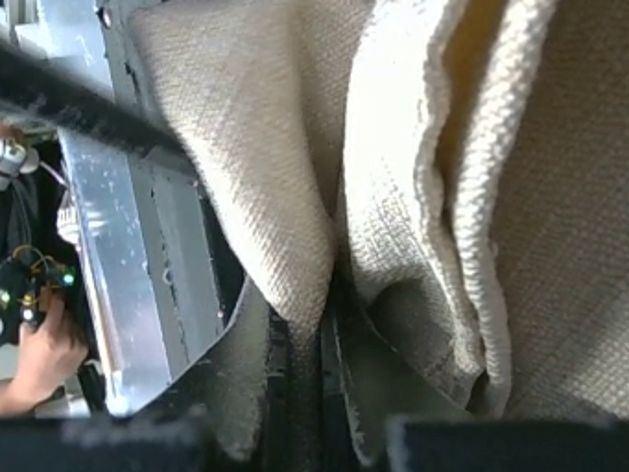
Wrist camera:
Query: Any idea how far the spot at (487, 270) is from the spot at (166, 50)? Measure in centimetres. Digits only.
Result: 6.0
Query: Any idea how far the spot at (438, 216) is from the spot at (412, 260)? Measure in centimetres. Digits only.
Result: 1.5
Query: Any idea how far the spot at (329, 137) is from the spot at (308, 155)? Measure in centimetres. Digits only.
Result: 0.5
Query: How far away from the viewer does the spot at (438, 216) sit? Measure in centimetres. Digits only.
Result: 9.0
